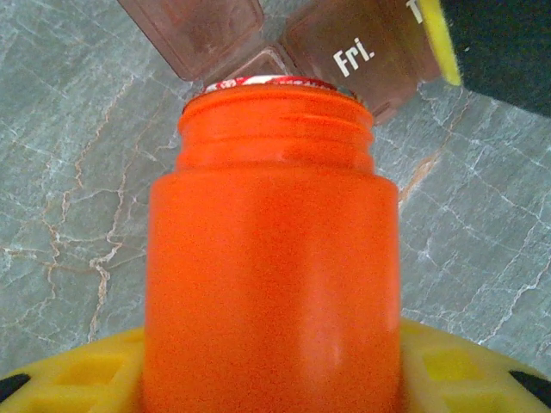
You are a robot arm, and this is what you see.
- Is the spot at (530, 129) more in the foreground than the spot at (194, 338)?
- no
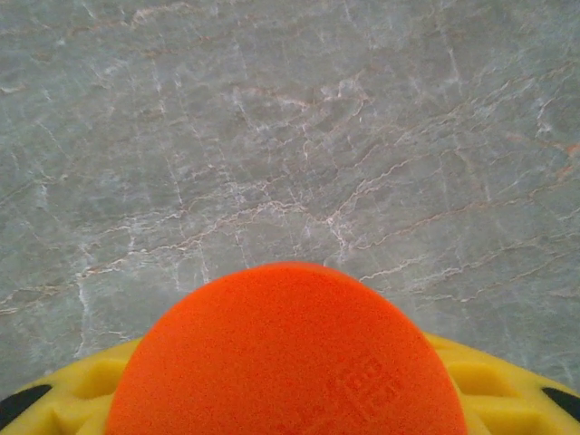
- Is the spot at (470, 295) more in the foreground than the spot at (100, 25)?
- yes
